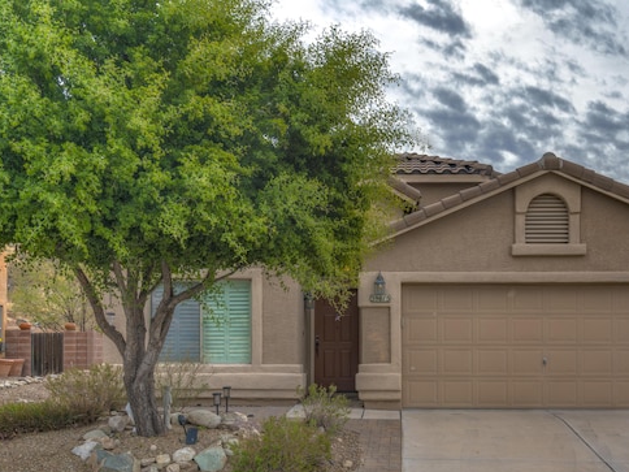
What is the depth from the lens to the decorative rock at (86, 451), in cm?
812.5
